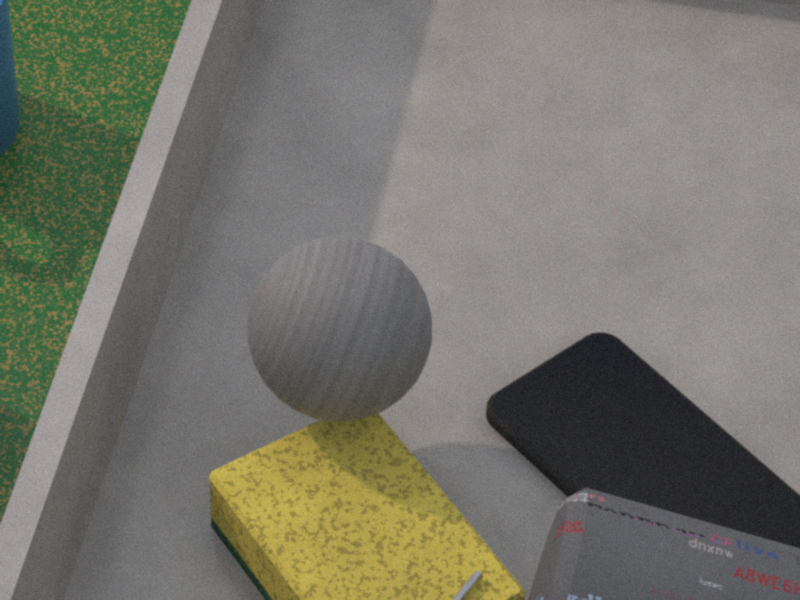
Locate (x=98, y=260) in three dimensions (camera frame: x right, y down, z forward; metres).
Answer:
(-0.120, -0.016, 1.035)

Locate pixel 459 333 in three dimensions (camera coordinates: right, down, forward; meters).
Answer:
(0.025, 0.014, 1.112)

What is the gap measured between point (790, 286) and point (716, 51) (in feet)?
0.503

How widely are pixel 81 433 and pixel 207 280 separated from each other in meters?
0.149

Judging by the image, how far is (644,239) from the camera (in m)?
1.153

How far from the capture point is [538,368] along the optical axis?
3.572 feet

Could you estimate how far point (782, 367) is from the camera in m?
1.104

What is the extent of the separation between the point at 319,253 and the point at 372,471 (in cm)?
8.9

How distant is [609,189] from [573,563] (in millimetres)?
303

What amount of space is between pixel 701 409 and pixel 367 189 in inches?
7.42

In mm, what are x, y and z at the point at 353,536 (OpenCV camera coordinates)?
(-18, 90, 994)

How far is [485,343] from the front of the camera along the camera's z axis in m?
1.108

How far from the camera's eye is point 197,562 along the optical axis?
3.365ft

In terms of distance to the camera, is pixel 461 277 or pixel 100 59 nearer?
pixel 461 277

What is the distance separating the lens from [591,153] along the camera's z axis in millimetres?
1189

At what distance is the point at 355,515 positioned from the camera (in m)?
1.001

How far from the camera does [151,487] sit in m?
1.050

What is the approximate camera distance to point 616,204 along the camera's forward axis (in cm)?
116.7

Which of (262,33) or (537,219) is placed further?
(262,33)

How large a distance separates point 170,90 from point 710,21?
29.2 cm

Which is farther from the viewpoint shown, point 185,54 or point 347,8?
point 347,8
